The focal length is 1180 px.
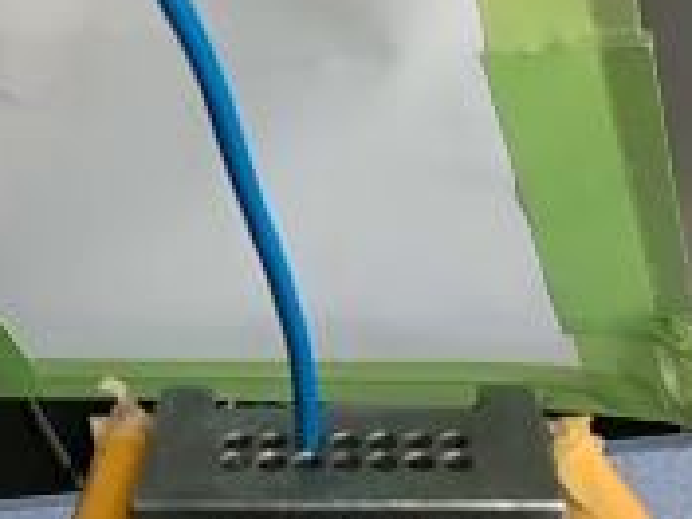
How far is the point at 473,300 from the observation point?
0.387 m

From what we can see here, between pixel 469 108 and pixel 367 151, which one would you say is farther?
pixel 367 151

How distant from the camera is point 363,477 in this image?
4.72 inches

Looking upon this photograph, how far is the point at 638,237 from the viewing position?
346mm

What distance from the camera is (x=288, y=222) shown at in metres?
0.389

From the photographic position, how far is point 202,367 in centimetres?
46.7

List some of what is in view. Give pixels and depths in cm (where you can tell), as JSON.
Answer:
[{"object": "grey perforated block", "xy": [351, 458], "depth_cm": 12.4}, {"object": "blue cable", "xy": [214, 88]}, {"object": "green tape", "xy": [556, 88], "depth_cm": 31.8}]

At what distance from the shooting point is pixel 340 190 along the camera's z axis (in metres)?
0.371

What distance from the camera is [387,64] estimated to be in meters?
0.330

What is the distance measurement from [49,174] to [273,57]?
0.121m

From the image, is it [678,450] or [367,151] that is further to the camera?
[678,450]

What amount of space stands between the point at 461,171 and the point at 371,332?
0.088 m

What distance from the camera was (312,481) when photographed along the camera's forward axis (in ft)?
0.390

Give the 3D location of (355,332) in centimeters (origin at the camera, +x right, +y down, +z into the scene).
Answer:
(0.3, 2.6, 41.8)

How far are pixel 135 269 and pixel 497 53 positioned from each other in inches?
7.08

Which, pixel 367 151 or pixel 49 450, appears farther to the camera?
pixel 49 450

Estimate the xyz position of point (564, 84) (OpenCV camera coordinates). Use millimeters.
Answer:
(58, -46, 316)

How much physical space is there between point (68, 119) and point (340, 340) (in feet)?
0.399
